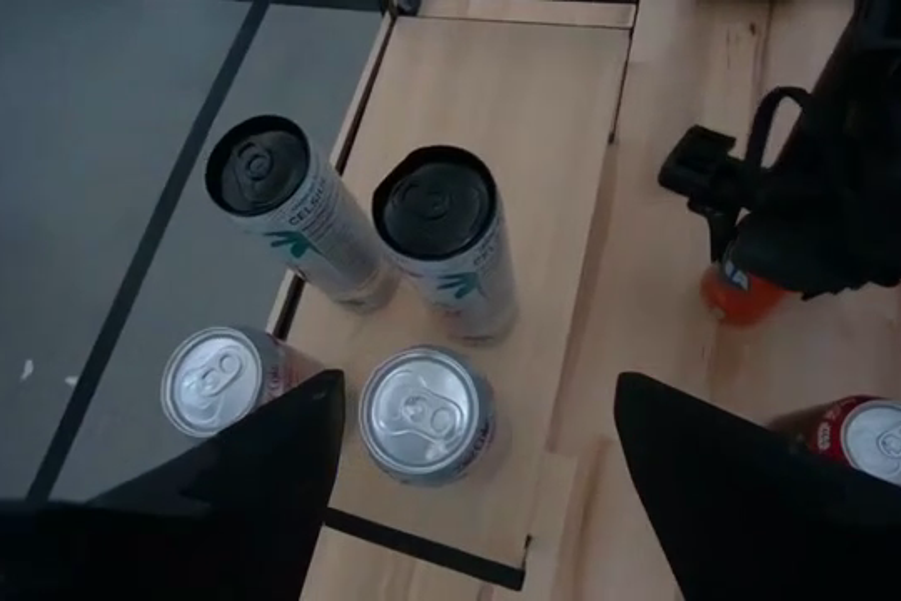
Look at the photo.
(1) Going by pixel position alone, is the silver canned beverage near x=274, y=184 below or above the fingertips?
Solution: In the photo, the silver canned beverage near x=274, y=184 is above the fingertips.
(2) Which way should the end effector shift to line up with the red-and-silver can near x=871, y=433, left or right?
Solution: From what I can see, right.
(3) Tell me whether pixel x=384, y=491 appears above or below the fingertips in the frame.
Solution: In the frame, pixel x=384, y=491 is below the fingertips.
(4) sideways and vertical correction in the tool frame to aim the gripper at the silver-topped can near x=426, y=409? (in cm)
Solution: The alignment correction needed for the silver-topped can near x=426, y=409 in the gripper frame is 1.5 centimeters left and 6.7 centimeters down.
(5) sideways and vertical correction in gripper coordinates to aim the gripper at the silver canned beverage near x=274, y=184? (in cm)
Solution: The gripper should go 8.6 centimeters left and 2.3 centimeters up.
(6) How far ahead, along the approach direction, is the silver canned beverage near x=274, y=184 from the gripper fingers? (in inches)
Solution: That'd be 6.3 inches.
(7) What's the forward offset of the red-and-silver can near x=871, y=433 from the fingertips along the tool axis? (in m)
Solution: Around 0.184 meters to go.
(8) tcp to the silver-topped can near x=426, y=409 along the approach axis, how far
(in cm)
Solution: Roughly 10.9 centimeters ahead of the tips.
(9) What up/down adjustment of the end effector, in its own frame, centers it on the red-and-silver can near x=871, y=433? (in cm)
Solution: In the gripper's frame, the vertical correction needed to align with the red-and-silver can near x=871, y=433 is 12.9 centimeters down.
